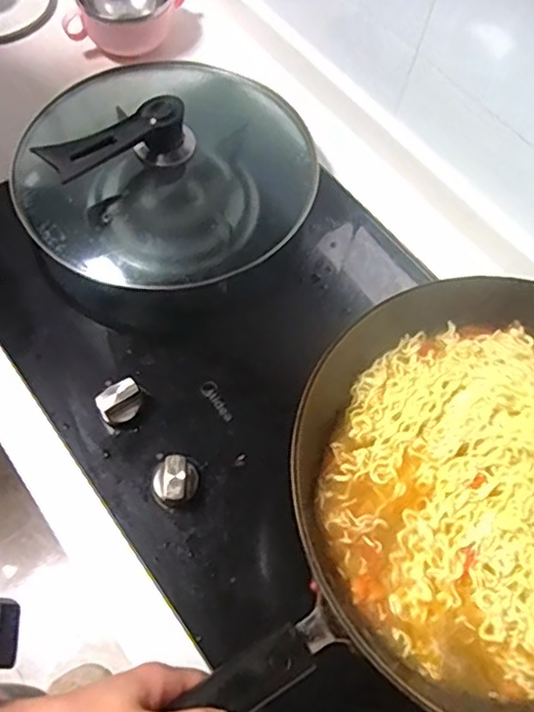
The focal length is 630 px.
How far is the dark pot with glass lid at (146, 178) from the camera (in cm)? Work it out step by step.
Opposite edges: (8, 189), (318, 189)
True size ≈ 33.2 cm
Apparent size = 318 - 8 = 310 px
Distance = focal length * true size / apparent size = 630 * 33.2 / 310 = 67.5 cm
